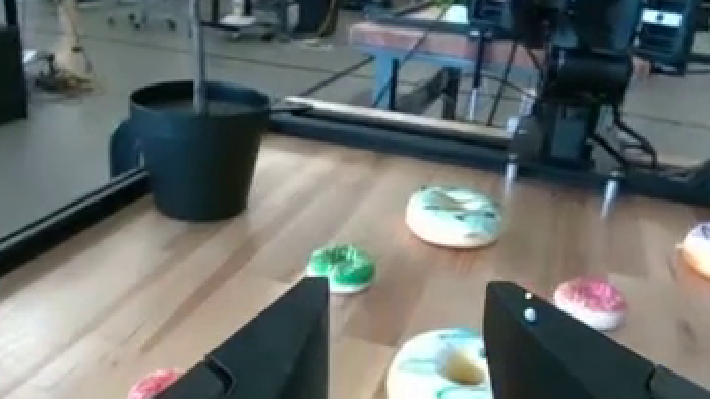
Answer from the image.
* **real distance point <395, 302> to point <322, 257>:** 6 centimetres
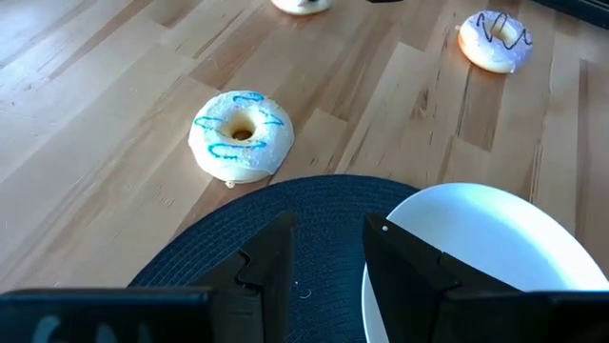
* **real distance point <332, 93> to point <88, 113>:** 23 centimetres
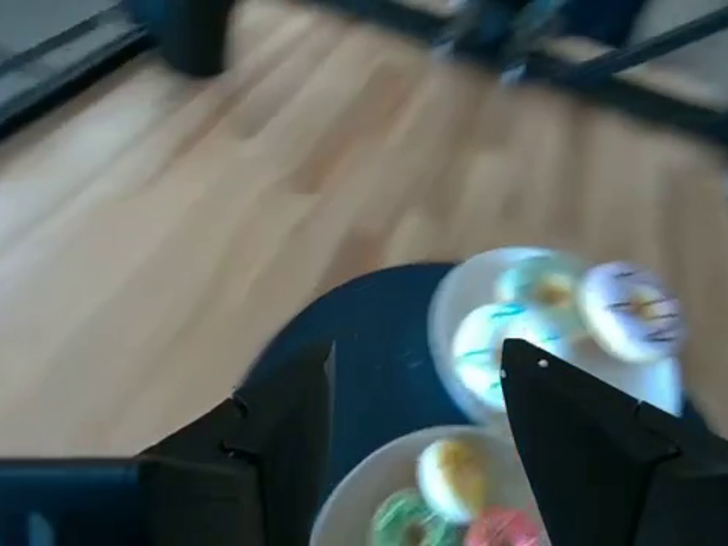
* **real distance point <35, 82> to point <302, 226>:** 32 centimetres
